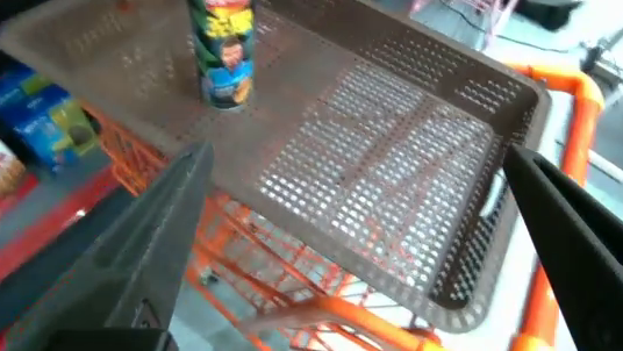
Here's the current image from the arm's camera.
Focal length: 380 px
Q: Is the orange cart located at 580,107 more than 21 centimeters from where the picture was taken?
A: yes
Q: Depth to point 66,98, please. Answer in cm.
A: around 61.6 centimeters
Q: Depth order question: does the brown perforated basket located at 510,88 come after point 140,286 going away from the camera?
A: yes
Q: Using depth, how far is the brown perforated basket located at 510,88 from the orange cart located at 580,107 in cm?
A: around 8.5 centimeters
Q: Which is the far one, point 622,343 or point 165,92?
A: point 165,92
